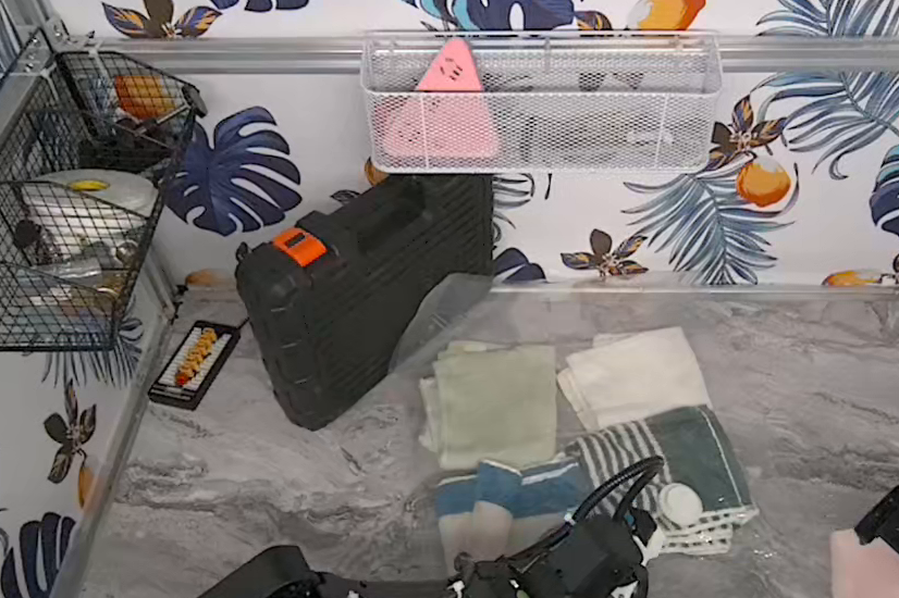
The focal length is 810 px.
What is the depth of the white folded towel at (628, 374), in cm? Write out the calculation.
Edges: (560, 387), (697, 361)
Actual size ≈ 19.2 cm
Apparent size = √((697 - 560)² + (387 - 361)²) = 139 px
Distance from the camera = focal length · actual size / apparent size = 810 · 19.2 / 139 = 111.9 cm
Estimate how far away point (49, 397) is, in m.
0.99
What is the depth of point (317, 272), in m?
0.89
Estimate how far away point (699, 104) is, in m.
0.98
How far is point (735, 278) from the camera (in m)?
1.27
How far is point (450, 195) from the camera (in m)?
1.00
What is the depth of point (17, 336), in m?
0.81
